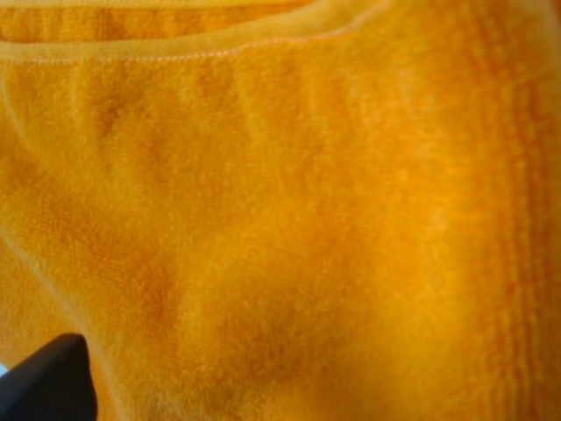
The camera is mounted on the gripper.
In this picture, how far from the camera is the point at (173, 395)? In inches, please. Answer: 6.0 in
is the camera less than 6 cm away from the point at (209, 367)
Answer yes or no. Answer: no
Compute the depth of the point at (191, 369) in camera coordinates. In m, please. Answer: 0.147 m
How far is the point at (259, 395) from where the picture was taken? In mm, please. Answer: 140 mm
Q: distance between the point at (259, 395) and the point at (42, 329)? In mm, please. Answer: 102 mm
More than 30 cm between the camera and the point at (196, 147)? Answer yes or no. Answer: no
